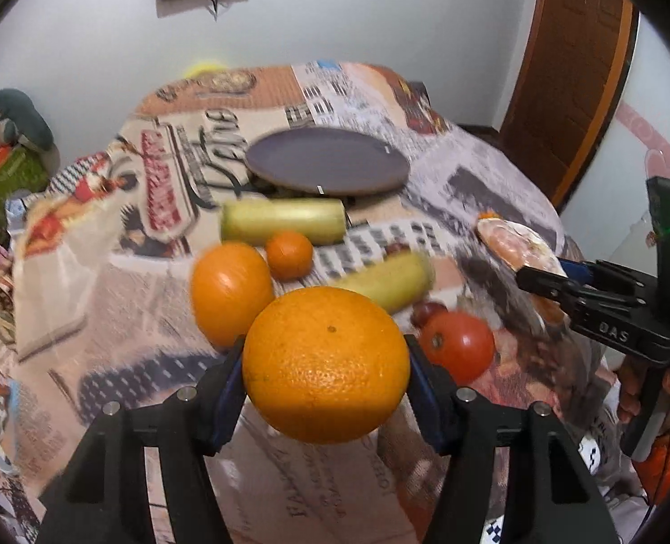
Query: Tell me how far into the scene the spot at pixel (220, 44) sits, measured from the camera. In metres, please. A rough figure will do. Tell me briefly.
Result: Around 0.84 meters.
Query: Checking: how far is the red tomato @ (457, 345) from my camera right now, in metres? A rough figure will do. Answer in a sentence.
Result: Its depth is about 0.14 meters.
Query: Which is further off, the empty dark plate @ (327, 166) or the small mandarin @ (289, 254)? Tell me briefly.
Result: Probably the empty dark plate.
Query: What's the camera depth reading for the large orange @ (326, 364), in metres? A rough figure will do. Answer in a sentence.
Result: The depth is 0.08 meters.
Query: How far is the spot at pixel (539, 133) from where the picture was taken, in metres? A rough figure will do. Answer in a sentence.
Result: That's 1.41 meters.
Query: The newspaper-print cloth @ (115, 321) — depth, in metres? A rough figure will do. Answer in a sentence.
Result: I'd say 0.16 meters.
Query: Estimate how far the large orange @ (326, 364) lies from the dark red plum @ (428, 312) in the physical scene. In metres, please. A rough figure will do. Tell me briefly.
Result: About 0.13 meters.
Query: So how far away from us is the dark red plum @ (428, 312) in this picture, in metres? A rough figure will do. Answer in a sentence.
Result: It's 0.18 meters away.
